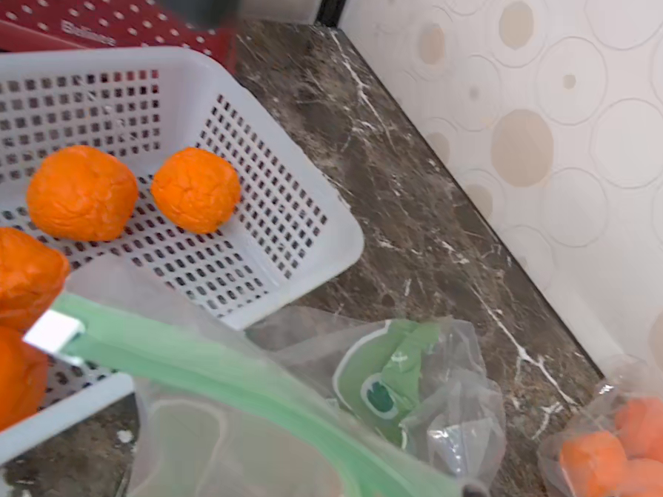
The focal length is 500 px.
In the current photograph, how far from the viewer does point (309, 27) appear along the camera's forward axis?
2.783 feet

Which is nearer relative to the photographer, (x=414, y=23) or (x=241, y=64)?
(x=241, y=64)

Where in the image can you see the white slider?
(52, 333)

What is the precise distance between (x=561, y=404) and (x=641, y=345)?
154 millimetres

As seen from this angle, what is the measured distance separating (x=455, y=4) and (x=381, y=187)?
0.292 meters

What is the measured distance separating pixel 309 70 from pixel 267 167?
0.330 meters

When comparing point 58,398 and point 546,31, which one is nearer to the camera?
point 58,398

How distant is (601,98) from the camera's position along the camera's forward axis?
562 millimetres

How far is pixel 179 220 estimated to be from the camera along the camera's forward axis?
1.587 feet

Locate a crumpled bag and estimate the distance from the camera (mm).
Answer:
(407, 381), 444 mm

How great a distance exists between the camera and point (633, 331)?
586 millimetres

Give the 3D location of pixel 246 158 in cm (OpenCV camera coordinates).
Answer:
(-7.4, -8.0, 50.5)

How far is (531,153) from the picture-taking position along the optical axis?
0.659m

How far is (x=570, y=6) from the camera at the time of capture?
571 millimetres

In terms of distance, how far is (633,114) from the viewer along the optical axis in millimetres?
533

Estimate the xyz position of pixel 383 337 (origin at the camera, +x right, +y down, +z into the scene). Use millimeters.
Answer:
(53, 79, 477)

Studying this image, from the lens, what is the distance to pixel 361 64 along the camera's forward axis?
2.733 ft

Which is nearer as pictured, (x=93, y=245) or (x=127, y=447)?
(x=127, y=447)

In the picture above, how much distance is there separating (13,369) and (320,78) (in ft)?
1.802
